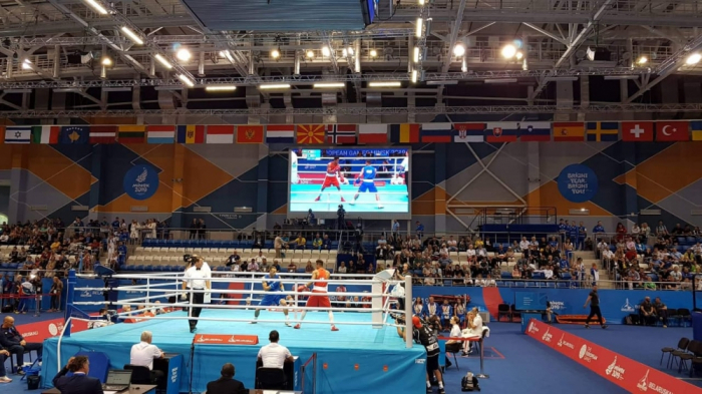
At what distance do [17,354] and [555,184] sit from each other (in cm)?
2575

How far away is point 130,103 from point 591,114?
85.8ft

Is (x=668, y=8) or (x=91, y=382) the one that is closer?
(x=91, y=382)

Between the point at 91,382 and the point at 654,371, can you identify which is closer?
the point at 91,382

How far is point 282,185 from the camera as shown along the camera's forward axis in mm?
30078

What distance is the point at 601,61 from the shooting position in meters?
24.9

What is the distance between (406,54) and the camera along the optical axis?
25875 mm

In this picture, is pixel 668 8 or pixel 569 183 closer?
pixel 668 8

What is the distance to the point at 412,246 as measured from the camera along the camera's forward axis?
25.1 metres

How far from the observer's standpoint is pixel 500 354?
1366 centimetres

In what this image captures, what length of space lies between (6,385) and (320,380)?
5863 millimetres

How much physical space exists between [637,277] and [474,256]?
6.58m

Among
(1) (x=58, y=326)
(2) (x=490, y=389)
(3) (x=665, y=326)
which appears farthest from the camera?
(3) (x=665, y=326)

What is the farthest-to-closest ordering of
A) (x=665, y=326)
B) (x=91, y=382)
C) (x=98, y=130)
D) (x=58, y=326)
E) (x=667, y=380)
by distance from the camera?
(x=98, y=130) → (x=665, y=326) → (x=58, y=326) → (x=667, y=380) → (x=91, y=382)

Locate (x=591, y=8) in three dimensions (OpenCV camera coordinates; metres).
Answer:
(7.99, -6.27, 17.47)

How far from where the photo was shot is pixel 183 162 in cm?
3033

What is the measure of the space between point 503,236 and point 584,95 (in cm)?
891

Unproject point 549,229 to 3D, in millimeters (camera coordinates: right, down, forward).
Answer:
(9683, 1569, 25688)

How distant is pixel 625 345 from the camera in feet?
49.4

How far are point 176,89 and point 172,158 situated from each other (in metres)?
4.02

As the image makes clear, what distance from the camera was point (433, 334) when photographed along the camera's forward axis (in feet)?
34.3

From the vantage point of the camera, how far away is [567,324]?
20031 mm

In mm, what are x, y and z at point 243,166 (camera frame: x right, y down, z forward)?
(-6232, -1739, 30375)
